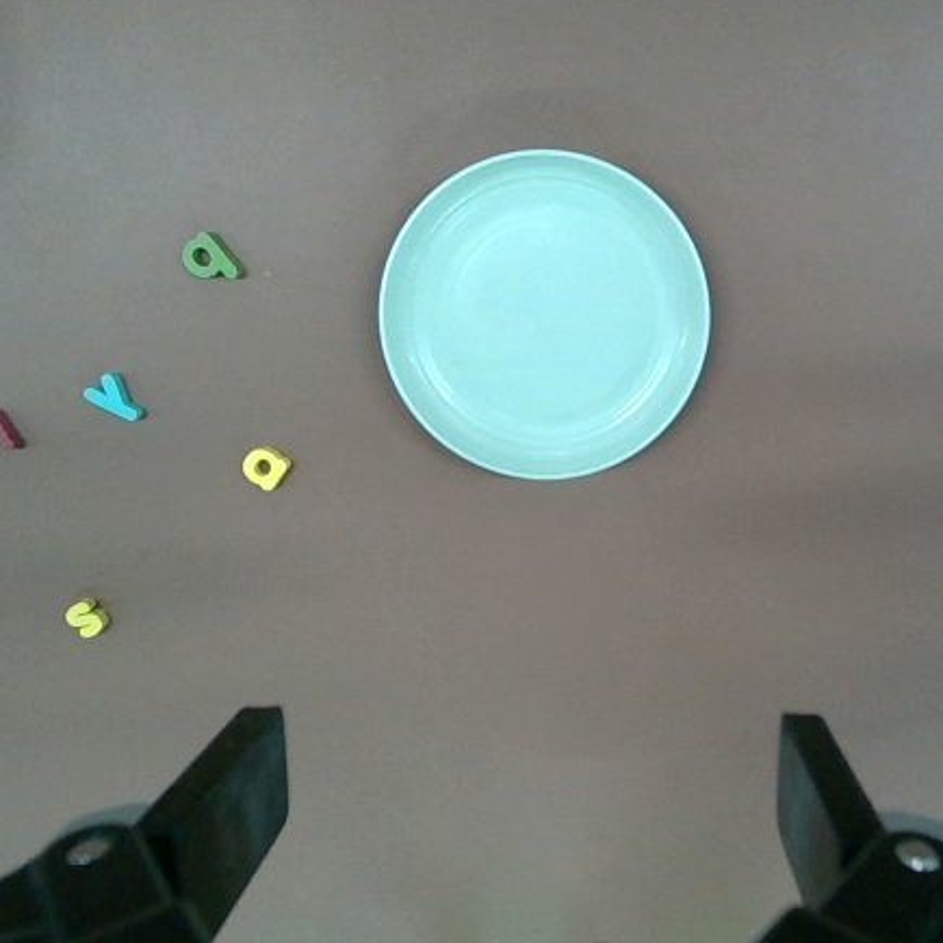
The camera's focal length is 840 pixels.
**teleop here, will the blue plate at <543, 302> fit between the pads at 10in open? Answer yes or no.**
Yes

